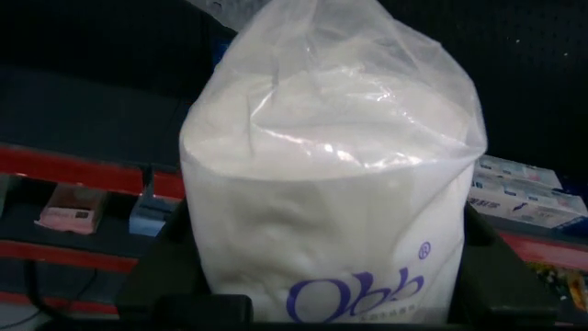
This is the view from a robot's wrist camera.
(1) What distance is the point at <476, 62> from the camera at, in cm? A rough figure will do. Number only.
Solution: 56
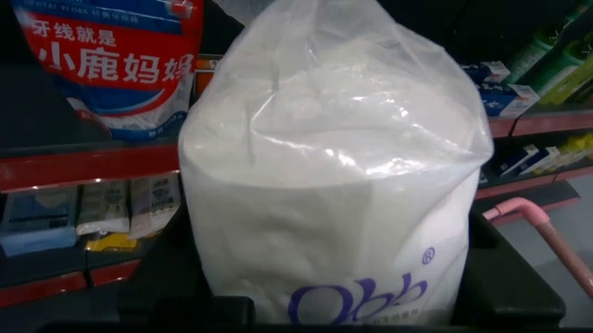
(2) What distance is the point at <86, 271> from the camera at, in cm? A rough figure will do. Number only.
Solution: 66
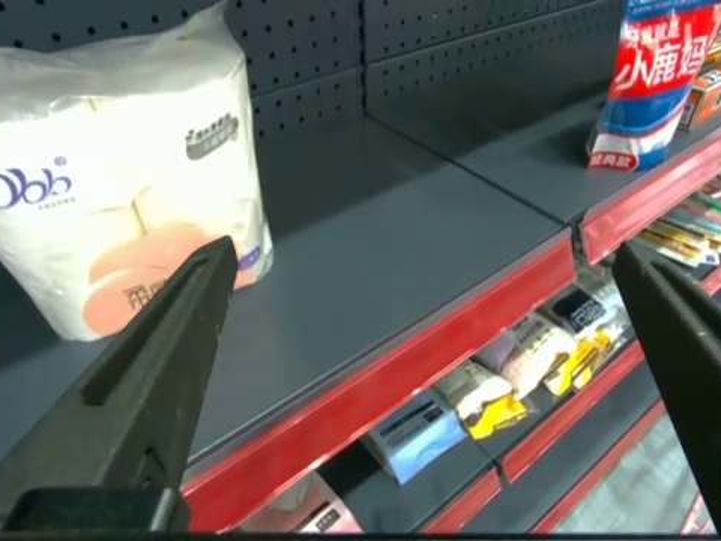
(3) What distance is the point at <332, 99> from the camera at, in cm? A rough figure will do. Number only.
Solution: 57
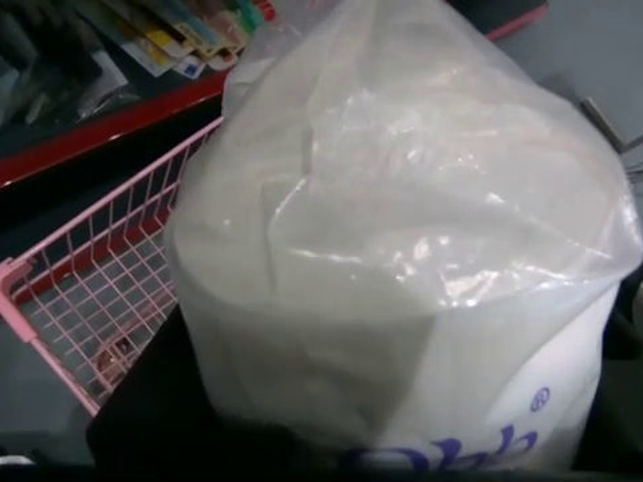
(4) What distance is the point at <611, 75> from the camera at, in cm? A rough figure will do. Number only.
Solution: 217
